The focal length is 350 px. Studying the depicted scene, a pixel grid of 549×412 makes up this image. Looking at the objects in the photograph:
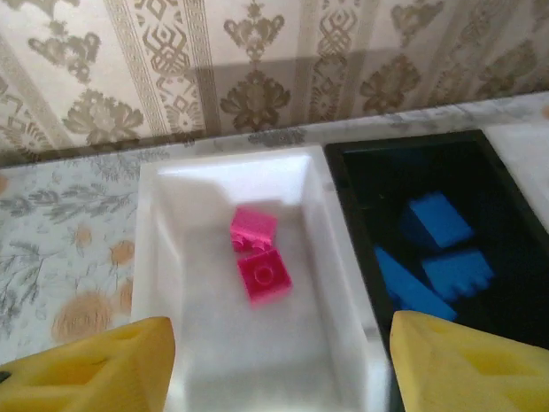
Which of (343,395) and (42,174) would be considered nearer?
(343,395)

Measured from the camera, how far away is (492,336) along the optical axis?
0.240 feet

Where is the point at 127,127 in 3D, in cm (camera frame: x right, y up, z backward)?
(-13.9, 7.5, -32.7)

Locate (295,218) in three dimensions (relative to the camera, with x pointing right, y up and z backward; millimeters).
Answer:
(17, -10, -284)

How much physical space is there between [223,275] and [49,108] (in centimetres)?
20.7

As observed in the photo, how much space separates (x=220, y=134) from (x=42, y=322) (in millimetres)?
224

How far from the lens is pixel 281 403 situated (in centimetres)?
22.0

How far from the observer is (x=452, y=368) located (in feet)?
0.205

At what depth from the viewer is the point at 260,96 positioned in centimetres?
33.1

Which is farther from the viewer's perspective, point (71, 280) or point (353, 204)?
point (71, 280)

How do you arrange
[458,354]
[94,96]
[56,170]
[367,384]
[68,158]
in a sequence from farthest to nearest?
[68,158] > [56,170] > [94,96] > [367,384] > [458,354]

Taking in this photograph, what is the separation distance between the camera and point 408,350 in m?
0.082

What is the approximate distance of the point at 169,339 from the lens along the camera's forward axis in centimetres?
9.0

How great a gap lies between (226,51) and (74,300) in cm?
22.7

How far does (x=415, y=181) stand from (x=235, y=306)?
171mm

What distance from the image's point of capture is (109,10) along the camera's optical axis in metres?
0.239

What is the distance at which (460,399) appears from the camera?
0.197 ft

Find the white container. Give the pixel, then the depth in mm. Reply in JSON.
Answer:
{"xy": [157, 258], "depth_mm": 198}
